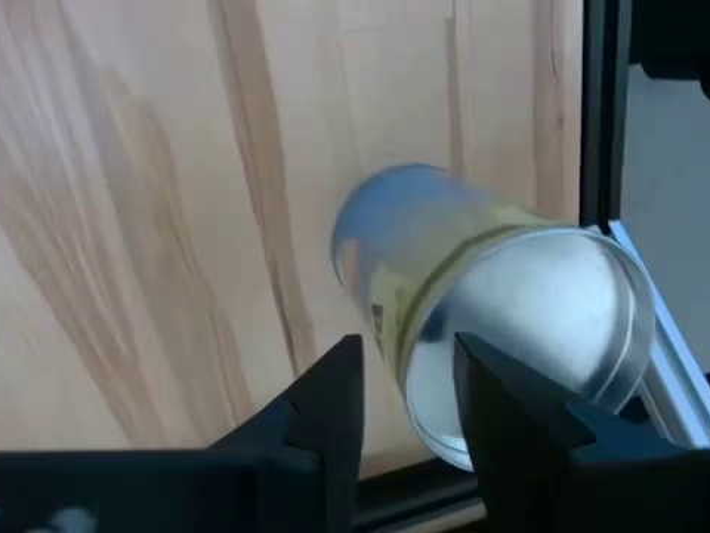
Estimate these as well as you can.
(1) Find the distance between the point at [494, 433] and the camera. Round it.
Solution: 8cm
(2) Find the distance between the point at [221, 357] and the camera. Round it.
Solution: 20cm
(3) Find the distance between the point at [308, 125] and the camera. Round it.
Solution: 18cm
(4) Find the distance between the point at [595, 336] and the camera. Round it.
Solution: 13cm
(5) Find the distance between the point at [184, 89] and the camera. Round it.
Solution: 16cm
